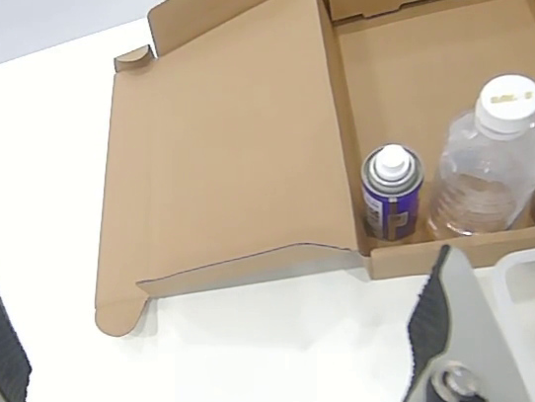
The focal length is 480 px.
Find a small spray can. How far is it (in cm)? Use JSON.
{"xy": [392, 174], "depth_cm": 34.0}
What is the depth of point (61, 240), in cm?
53.8
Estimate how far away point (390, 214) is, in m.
0.374
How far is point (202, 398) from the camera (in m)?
0.424
